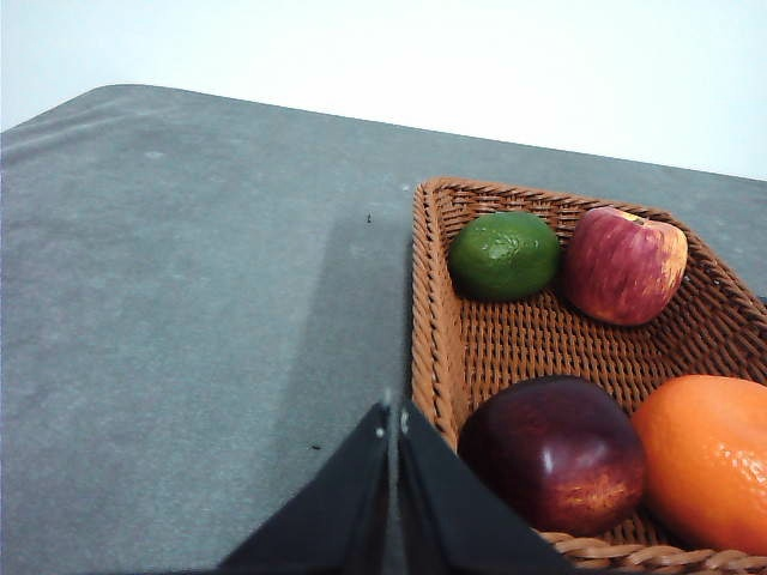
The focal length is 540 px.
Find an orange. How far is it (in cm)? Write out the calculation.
Pixel: (706, 460)
Edge pixels: (699, 375), (699, 543)
Size in pixels = 543 - 375 = 168 px
Actual size ≈ 6.9 cm
Depth = focal length × actual size / size in pixels = 540 × 6.9 / 168 = 22.2 cm
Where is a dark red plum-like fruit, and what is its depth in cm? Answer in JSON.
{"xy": [554, 453], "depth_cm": 19.1}
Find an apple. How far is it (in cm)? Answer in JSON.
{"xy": [623, 265], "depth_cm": 32.6}
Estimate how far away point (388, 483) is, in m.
0.109
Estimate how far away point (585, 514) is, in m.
0.189
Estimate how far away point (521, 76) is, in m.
0.679
